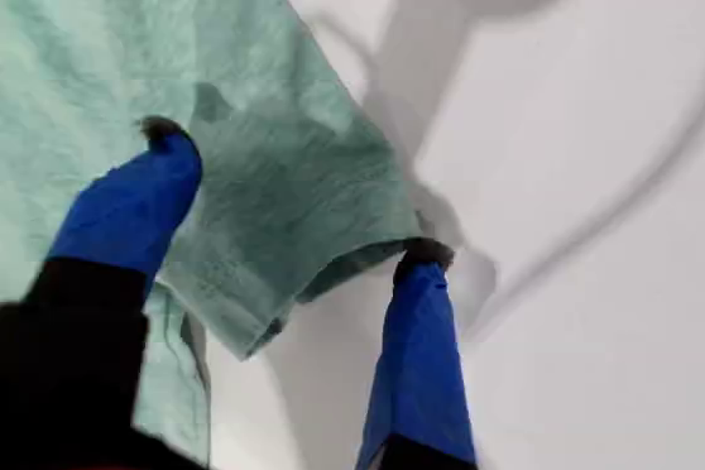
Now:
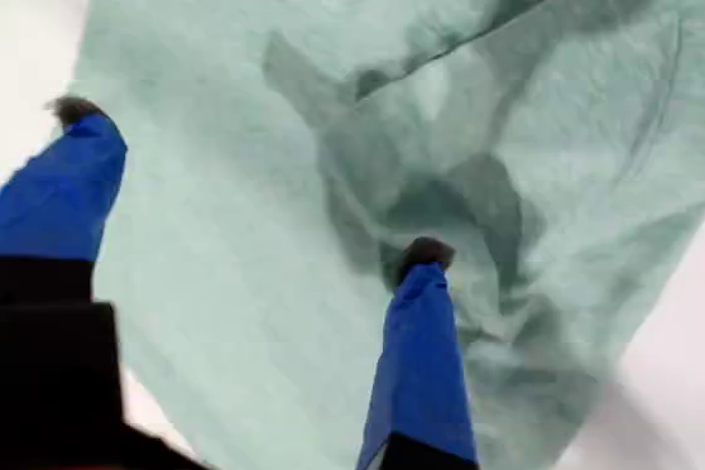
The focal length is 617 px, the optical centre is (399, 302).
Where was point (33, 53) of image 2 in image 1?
out of view
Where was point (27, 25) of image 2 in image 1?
out of view
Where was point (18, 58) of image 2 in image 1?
out of view
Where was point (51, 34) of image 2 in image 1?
out of view
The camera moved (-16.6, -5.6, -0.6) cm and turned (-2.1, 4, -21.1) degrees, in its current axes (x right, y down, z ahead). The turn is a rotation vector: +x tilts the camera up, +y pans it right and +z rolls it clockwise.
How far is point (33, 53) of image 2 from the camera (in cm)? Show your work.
Match in image 1: out of view, so can't triangulate
Depth ≈ 27.9 cm
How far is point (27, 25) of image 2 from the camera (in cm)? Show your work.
Match in image 1: out of view, so can't triangulate
Depth ≈ 27.3 cm
